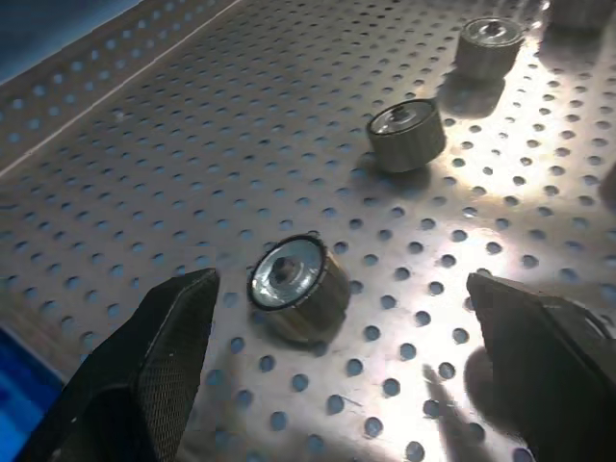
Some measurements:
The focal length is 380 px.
Can you tell me which is farther away, point 346,270 or point 217,121? Reply in plain English. Point 217,121 lies farther out.
How far do you reckon point 461,410 is from point 346,270? Reply in plain English. Around 6.6 centimeters, point to point.
What's the depth of point 122,83 in this frame? Reply in plain English. It's roughly 28.1 centimeters from the lens.
